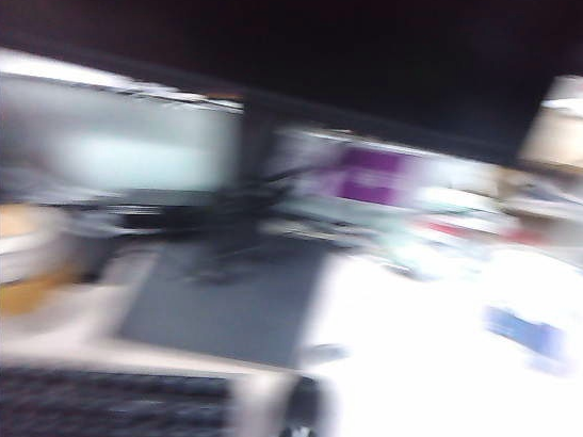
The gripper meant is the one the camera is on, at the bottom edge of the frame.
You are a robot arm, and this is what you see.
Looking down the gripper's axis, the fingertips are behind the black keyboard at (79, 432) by 8 in.
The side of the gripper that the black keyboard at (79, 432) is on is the left.
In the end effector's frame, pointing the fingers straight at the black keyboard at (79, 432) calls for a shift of 9 in left and 10 in down.
